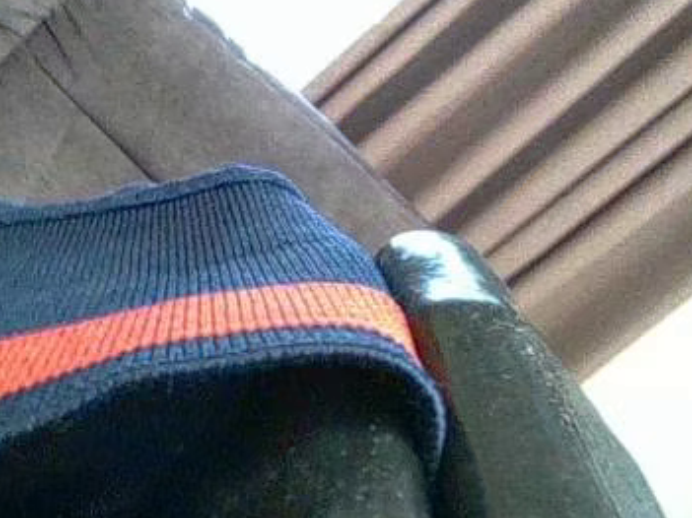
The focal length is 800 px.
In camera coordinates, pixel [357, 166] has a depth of 101.8 centimeters.
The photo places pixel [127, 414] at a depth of 6.6 centimeters.
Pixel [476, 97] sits 112.6 centimeters from the camera.
